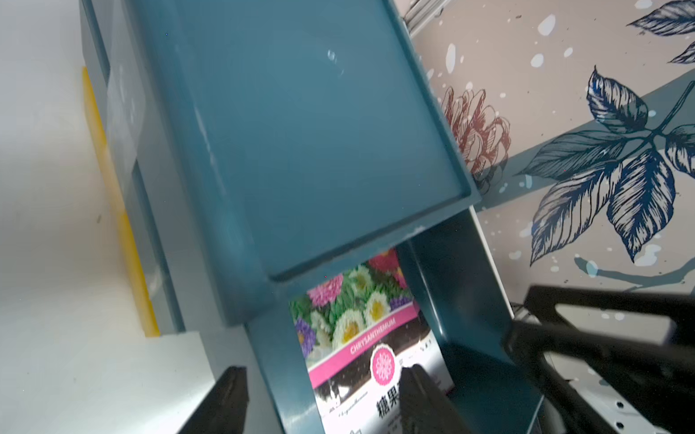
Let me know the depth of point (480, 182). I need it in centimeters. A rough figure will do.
76 cm

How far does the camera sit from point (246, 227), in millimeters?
102 mm

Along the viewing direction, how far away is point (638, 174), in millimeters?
568 mm

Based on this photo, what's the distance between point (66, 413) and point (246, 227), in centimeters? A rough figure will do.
24 cm

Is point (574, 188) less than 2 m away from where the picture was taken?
yes

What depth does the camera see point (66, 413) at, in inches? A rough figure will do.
8 in

